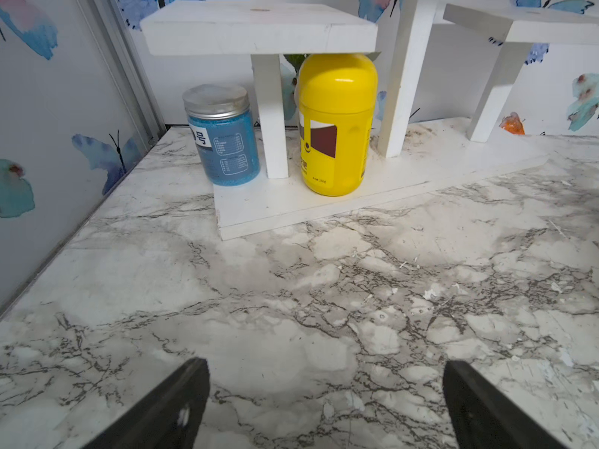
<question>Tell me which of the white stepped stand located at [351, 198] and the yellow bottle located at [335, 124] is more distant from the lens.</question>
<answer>The white stepped stand.</answer>
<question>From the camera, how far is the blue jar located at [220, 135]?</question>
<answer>255 millimeters.</answer>
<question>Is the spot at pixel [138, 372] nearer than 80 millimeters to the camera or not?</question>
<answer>No.</answer>
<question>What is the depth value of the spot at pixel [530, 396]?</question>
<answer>150 millimeters.</answer>
